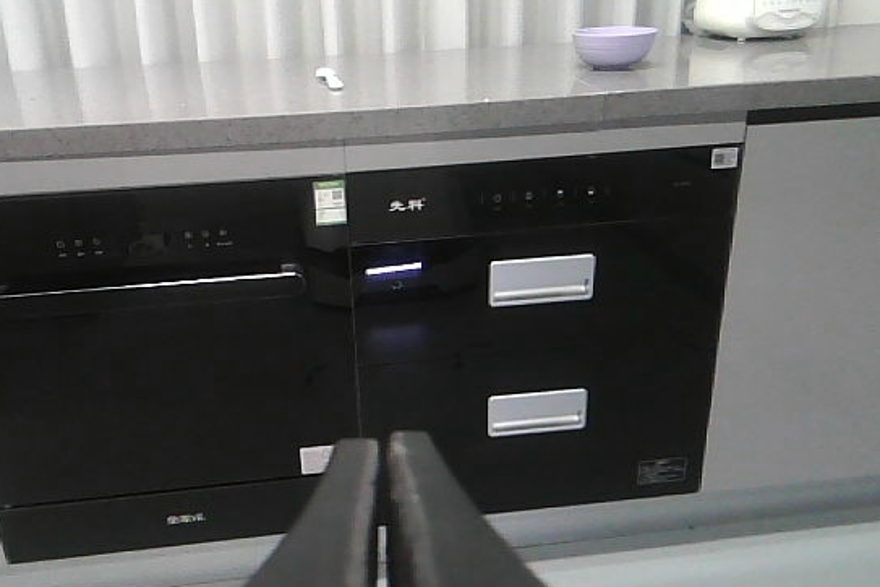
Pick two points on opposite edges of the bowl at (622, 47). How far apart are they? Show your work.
Actual size ≈ 11.4 cm
Opposite edges: (576, 47), (650, 47)
Size in the image = 650 − 576 = 74 px
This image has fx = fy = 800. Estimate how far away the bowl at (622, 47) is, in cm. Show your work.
Distance = focal length × actual size ÷ size in the image = 800 × 11.4 ÷ 74 = 123.2 cm
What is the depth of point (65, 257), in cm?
113.7
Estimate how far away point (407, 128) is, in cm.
111.3
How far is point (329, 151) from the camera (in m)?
1.123
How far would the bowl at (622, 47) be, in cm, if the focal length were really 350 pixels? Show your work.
Distance = focal length × actual size ÷ size in the image = 350 × 11.4 ÷ 74 = 53.9 cm
